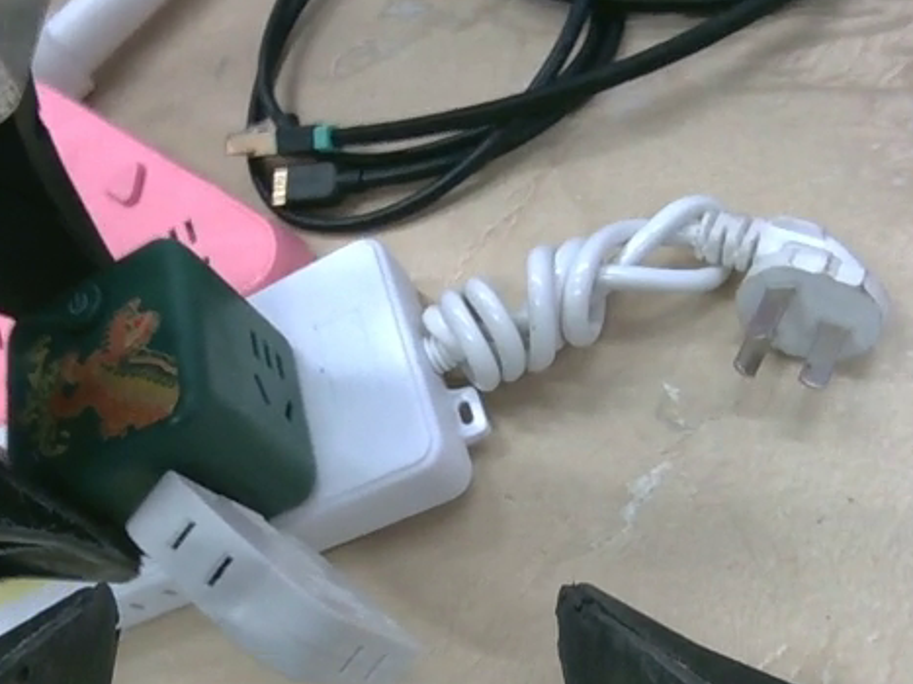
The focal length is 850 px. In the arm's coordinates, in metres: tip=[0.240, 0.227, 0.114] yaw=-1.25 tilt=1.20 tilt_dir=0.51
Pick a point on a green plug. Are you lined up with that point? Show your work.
Green plug: at (157, 391)
Going straight down, the gripper lands at: (502, 651)
Error right in the image ≈ -0.044 m
Error up in the image ≈ 0.047 m
Image right, in the arm's axes = (cos(yaw), sin(yaw)) = (cos(-1.25), sin(-1.25)) = (0.315, -0.949)
Image up, in the arm's axes = (-sin(yaw), cos(yaw)) = (0.949, 0.315)
Move = error right · image right + error up · image up = -0.044 · (0.315, -0.949) + 0.047 · (0.949, 0.315) = (0.031, 0.057) m
New position = tip + move = (0.240, 0.227) + (0.031, 0.057) = (0.271, 0.284) m
Distance to move = √(0.031² + 0.057²) = 0.065 m
Lined up (within 0.02 m)? 0.065 ≥ 0.02, so no
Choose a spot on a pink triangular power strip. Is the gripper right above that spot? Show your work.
Pink triangular power strip: at (145, 196)
Going straight down, the gripper lands at: (502, 651)
Error right in the image ≈ -0.101 m
Error up in the image ≈ 0.150 m
Image right, in the arm's axes = (cos(yaw), sin(yaw)) = (cos(-1.25), sin(-1.25)) = (0.315, -0.949)
Image up, in the arm's axes = (-sin(yaw), cos(yaw)) = (0.949, 0.315)
Move = error right · image right + error up · image up = -0.101 · (0.315, -0.949) + 0.150 · (0.949, 0.315) = (0.111, 0.143) m
New position = tip + move = (0.240, 0.227) + (0.111, 0.143) = (0.351, 0.370) m
Distance to move = √(0.111² + 0.143²) = 0.181 m
Lined up (within 0.02 m)? 0.181 ≥ 0.02, so no
